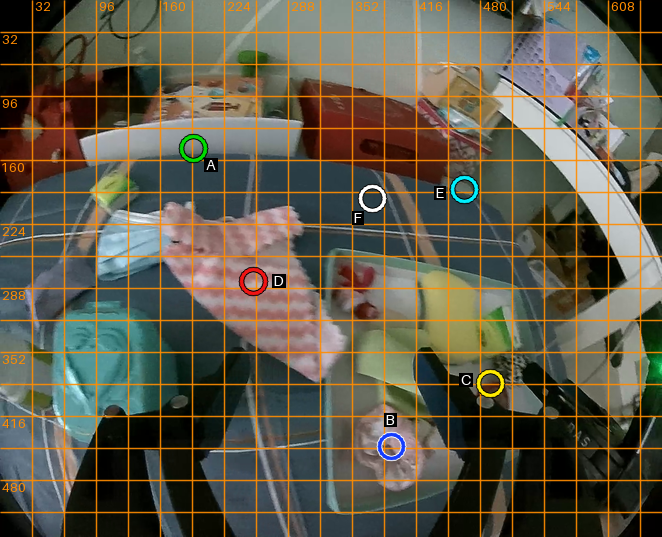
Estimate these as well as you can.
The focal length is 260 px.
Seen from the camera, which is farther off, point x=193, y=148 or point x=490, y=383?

Point x=193, y=148.

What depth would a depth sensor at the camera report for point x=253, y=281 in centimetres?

Roughly 21.2 centimeters.

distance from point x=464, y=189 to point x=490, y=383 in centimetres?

Roughly 61.7 centimeters.

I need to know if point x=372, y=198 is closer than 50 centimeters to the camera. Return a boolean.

True

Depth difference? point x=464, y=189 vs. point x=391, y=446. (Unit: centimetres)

Roughly 48.0 centimeters.

